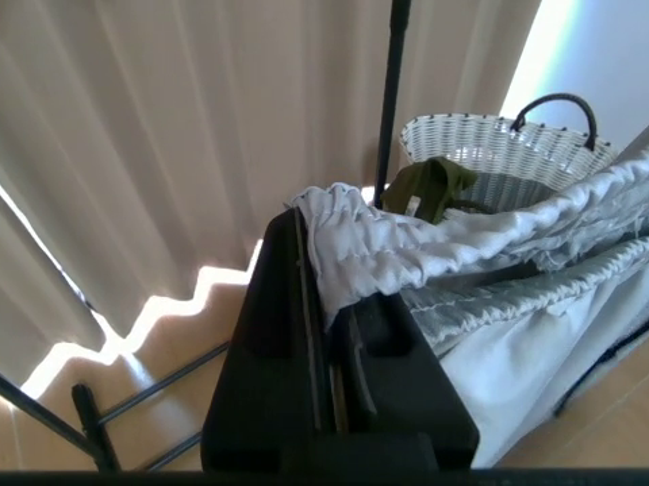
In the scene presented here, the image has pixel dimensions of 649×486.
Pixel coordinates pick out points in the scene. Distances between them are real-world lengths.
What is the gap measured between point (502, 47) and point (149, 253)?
109.4 cm

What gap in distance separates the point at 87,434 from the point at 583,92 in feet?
4.97

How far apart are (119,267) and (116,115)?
1.267ft

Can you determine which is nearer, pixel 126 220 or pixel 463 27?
pixel 126 220

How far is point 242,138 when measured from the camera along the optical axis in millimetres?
932

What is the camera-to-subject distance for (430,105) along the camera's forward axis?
4.098 ft

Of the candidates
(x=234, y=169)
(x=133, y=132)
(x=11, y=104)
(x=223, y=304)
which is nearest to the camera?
(x=11, y=104)

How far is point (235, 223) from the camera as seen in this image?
1065mm

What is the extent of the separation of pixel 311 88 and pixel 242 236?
402 millimetres

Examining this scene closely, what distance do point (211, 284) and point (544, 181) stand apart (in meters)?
0.84

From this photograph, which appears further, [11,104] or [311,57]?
[311,57]

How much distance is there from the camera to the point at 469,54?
3.989ft

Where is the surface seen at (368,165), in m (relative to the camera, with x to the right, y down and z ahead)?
(0.115, -0.215, 1.241)

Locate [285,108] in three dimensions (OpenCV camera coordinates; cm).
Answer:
(-8.5, -28.5, 93.4)

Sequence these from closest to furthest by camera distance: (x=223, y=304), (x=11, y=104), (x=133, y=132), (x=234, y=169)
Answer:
(x=11, y=104)
(x=133, y=132)
(x=234, y=169)
(x=223, y=304)

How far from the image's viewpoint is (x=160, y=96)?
0.76 m

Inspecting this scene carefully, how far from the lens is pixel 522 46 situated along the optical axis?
1.31 metres

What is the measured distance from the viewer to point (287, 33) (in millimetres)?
818

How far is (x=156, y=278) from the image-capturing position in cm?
105.1

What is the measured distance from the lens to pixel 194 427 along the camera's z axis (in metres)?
0.98

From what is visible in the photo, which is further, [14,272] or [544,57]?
[544,57]

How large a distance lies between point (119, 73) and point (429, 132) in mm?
628

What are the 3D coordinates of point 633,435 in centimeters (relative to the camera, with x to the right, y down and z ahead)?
(62.0, 39.0, 96.3)
